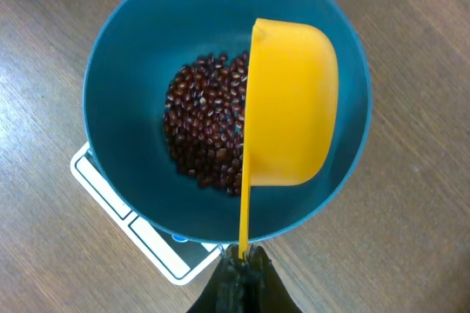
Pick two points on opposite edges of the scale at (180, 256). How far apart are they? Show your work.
Actual size ~ 15.1 cm
Edges: (70, 168), (204, 268)
Size in pixels = sqrt((204 - 70)**2 + (268 - 168)**2) = 167 px
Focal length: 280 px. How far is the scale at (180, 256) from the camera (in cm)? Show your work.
Distance from the camera = focal length * actual size / size in pixels = 280 * 15.1 / 167 = 25.3 cm
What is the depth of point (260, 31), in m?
0.10
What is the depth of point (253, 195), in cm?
22.1
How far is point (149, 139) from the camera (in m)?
0.21
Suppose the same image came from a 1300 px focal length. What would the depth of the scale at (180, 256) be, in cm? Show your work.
Distance from the camera = focal length * actual size / size in pixels = 1300 * 15.1 / 167 = 117.5 cm
